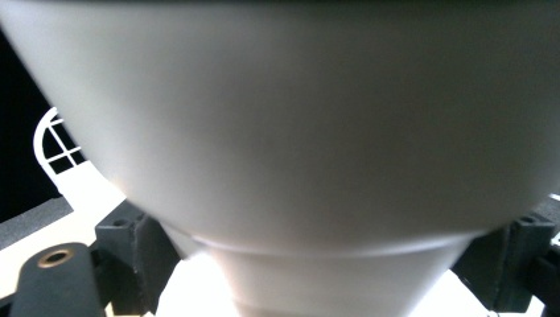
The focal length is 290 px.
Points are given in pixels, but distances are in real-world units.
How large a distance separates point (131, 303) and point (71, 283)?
20 millimetres

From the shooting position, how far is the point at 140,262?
2.80 inches

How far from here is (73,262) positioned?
6.3 centimetres

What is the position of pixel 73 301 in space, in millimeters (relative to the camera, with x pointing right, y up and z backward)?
(-39, -27, -54)

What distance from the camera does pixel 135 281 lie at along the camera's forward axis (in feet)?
0.23

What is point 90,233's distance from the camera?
42.7 cm

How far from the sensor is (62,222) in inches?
17.54

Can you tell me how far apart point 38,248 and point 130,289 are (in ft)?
1.53

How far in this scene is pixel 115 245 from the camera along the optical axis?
6.9 cm

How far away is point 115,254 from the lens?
0.07 m

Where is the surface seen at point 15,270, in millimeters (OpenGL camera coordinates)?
(-356, -150, -385)

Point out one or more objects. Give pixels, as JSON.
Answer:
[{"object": "white container", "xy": [284, 111]}]

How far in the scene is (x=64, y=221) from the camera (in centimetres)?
44.7
